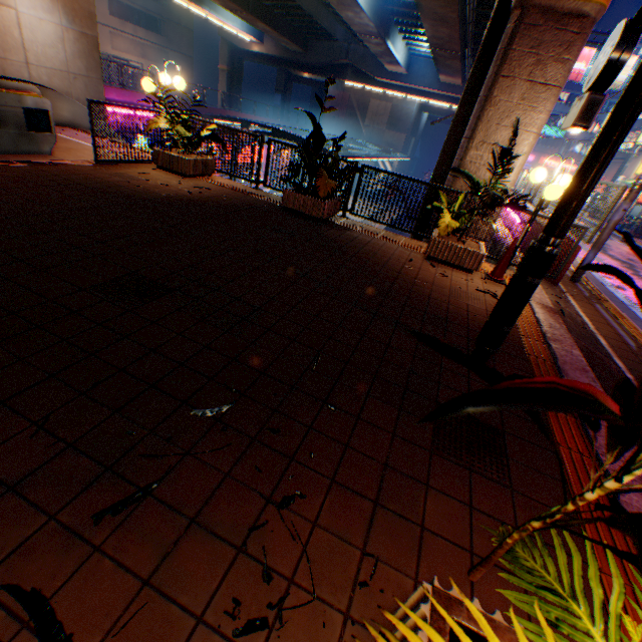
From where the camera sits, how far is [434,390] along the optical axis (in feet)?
9.83

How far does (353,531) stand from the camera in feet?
5.87

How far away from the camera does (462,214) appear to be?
6.06m

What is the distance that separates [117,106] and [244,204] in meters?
3.30

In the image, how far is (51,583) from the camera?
1351 mm

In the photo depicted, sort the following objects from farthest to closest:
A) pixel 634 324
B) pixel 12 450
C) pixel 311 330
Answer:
1. pixel 634 324
2. pixel 311 330
3. pixel 12 450

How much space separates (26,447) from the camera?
1.78m

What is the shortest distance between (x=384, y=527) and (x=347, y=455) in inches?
18.6

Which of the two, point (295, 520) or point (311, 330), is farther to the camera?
point (311, 330)

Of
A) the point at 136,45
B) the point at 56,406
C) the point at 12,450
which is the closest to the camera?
the point at 12,450

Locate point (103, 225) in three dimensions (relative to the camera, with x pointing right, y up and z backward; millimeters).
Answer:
(-3052, 1346, -4512)

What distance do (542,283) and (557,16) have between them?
4885 millimetres

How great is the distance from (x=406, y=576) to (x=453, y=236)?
662 cm

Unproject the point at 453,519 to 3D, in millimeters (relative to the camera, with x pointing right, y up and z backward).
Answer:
(818, -1219, -1976)

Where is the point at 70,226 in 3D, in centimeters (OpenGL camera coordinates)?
(-332, 126, -425)

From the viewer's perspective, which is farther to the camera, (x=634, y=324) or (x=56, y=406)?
(x=634, y=324)

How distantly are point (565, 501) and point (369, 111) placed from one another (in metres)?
52.0

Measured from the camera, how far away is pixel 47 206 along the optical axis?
183 inches

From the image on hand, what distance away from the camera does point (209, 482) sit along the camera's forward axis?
6.05 ft

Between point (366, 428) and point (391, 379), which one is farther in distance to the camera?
point (391, 379)

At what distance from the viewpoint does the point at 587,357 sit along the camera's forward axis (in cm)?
425

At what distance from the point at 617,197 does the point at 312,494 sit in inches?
315

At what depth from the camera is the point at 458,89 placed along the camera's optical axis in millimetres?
31141
